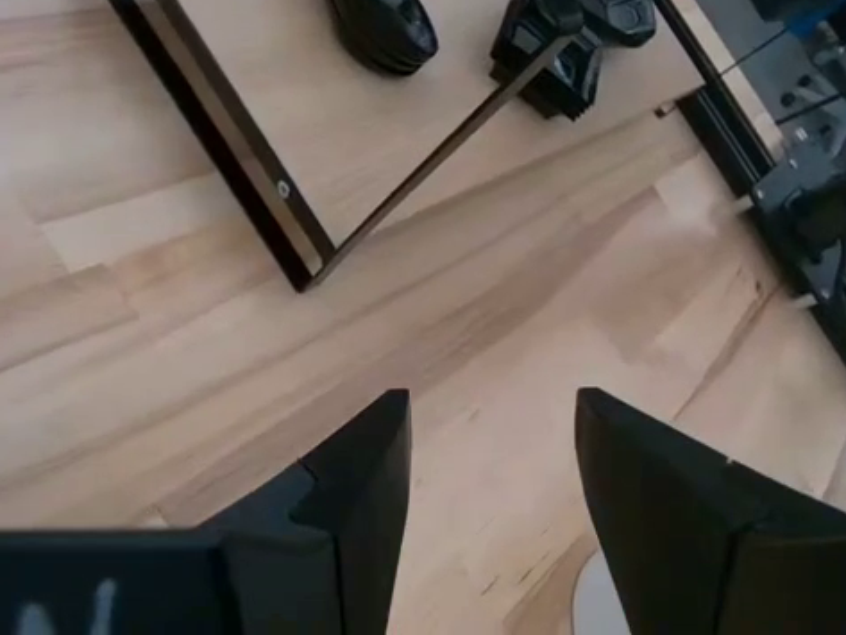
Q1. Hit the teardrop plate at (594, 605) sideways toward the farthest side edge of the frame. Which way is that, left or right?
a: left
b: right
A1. a

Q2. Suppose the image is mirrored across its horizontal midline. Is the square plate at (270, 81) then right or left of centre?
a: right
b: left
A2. b

